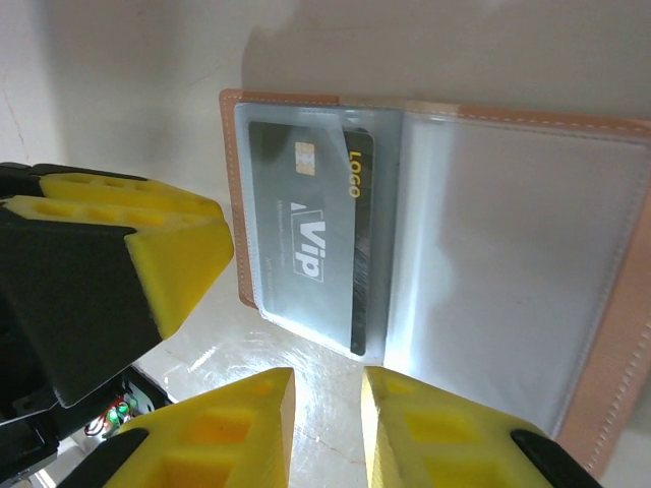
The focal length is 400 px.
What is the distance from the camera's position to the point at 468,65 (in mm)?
107

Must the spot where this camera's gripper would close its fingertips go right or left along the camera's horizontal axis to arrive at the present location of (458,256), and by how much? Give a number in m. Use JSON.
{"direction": "right", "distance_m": 0.038}

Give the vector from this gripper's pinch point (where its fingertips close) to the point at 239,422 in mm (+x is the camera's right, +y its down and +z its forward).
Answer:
(-16, -2, -23)

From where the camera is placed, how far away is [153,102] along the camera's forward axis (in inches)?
8.00

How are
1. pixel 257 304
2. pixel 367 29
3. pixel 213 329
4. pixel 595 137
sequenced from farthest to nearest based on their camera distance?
pixel 213 329, pixel 257 304, pixel 367 29, pixel 595 137

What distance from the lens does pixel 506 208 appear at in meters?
0.108

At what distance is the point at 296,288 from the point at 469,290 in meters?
0.070

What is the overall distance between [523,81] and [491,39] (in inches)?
0.54

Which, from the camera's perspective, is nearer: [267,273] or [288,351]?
[267,273]

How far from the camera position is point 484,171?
109 millimetres

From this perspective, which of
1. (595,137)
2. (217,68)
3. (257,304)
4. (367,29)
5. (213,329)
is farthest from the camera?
(213,329)

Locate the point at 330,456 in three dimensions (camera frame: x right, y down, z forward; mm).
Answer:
(4, 115, 215)

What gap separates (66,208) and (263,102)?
77 millimetres

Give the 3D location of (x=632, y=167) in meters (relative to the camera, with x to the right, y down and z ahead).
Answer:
(0.072, -0.018, 0.092)

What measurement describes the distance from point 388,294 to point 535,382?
51 millimetres

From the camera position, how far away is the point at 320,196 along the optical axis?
5.41 inches

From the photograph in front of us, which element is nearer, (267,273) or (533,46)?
(533,46)

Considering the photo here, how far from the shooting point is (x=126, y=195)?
0.475 ft

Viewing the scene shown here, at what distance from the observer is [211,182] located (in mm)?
196

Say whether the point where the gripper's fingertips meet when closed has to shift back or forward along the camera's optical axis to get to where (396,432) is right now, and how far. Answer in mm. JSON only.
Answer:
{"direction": "back", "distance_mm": 31}

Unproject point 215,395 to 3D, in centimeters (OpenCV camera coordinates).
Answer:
(-2.0, 2.9, 7.5)

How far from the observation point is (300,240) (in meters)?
0.151

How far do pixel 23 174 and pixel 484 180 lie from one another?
150 mm

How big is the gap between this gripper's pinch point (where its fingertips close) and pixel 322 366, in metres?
0.100

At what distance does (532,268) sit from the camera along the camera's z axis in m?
0.107

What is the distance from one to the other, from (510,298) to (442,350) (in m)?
0.031

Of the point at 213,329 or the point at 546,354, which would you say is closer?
the point at 546,354
